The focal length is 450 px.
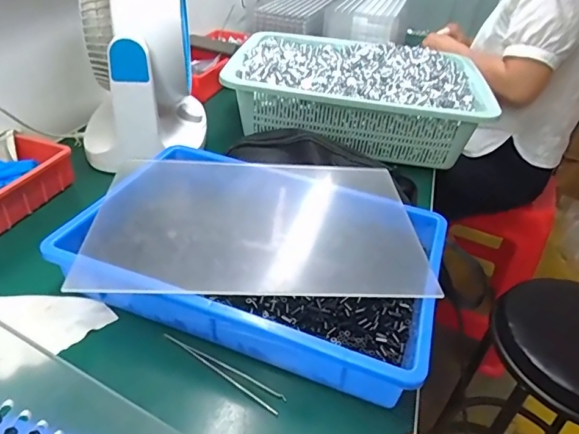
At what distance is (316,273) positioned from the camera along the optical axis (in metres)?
0.485

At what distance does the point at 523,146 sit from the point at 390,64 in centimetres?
53.9

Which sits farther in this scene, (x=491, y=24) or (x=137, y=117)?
(x=491, y=24)

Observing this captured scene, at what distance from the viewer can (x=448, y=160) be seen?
2.368ft

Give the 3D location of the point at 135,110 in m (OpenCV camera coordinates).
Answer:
(-0.206, -0.142, 0.600)

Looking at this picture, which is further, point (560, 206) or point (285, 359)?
point (560, 206)

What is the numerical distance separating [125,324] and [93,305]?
0.041 m

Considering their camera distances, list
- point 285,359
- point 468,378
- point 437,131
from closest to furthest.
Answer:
point 285,359
point 437,131
point 468,378

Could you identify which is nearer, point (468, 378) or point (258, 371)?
point (258, 371)

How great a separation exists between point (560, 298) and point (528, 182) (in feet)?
1.194

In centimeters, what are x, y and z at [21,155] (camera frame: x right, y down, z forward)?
(-35.7, -8.1, 59.8)

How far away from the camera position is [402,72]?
0.744 metres

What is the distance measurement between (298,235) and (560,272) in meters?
1.695

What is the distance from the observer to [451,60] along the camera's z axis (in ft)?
2.733

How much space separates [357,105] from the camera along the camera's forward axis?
0.673 metres

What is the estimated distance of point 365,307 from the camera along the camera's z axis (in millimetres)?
455

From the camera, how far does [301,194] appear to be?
54.4cm

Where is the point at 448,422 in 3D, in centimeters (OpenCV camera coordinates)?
(41.8, 53.9, 117.6)

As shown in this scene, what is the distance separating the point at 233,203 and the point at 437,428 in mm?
952

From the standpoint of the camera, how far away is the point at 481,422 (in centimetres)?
116.2

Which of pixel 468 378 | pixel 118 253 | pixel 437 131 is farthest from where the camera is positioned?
pixel 468 378

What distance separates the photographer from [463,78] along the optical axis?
0.794m

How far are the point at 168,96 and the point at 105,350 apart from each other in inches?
14.84
